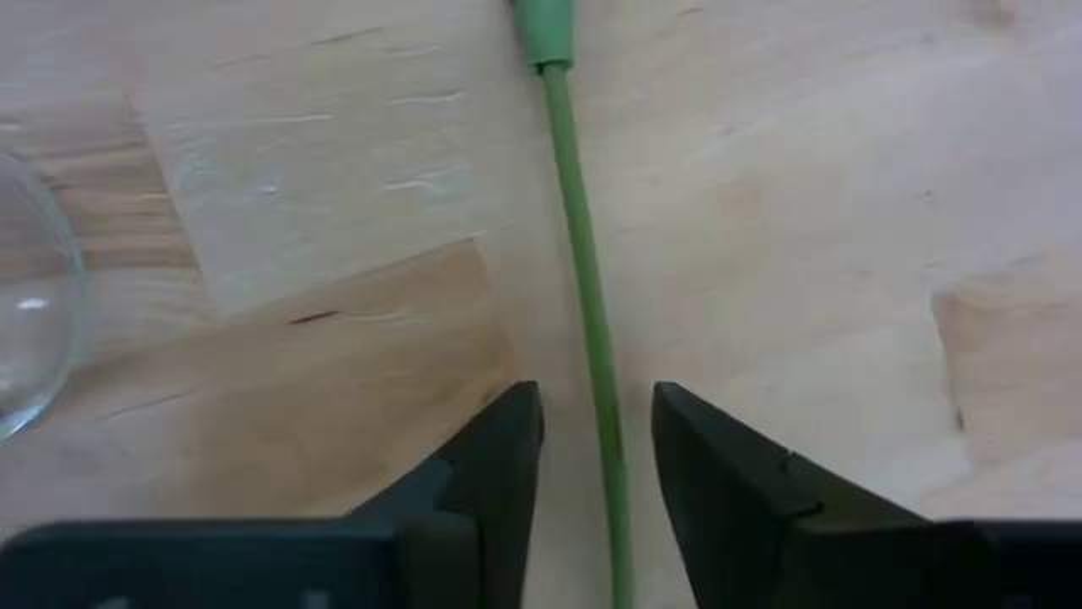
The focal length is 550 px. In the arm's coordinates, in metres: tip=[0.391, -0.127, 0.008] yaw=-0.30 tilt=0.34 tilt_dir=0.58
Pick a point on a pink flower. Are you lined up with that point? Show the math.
Pink flower: pixel (587, 305)
Going straight down, the gripper lands at: (596, 405)
Offset right in the image ≈ -0.003 m
Offset up in the image ≈ 0.020 m
Image right, in the arm's axes = (cos(yaw), sin(yaw)) = (cos(-0.30), sin(-0.30)) = (0.955, -0.296)
Image up, in the arm's axes = (-sin(yaw), cos(yaw)) = (0.296, 0.955)
Move = offset right · image right + offset up · image up = -0.003 · (0.955, -0.296) + 0.020 · (0.296, 0.955) = (0.003, 0.020) m
New position = tip + move = (0.391, -0.127) + (0.003, 0.020) = (0.394, -0.107) m
Length of the move = √(0.003² + 0.020²) = 0.02022 m
Lined up (within 0.02 m)? 0.02022 ≥ 0.02, so no
